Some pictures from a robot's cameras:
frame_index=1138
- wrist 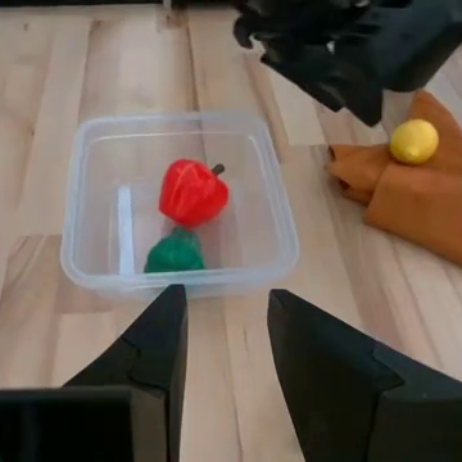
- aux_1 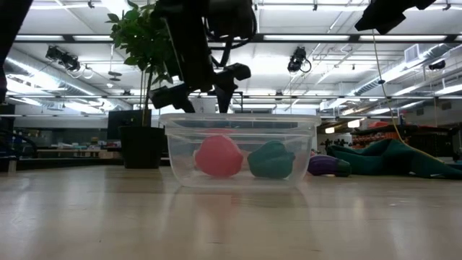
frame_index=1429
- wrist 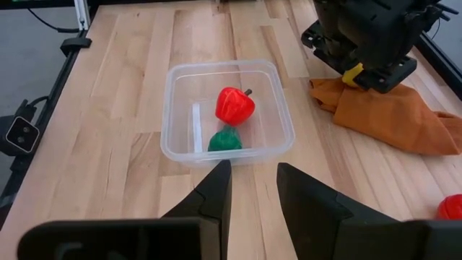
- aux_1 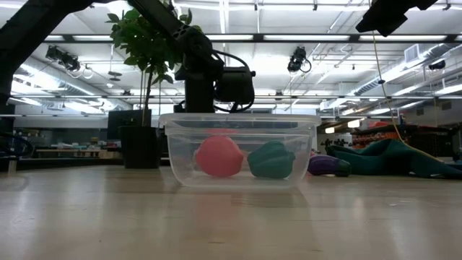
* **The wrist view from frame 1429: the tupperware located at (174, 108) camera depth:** 34 centimeters
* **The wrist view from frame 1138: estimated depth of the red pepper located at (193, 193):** 35 centimeters
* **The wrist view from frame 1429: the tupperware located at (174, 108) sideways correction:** left by 9 centimeters
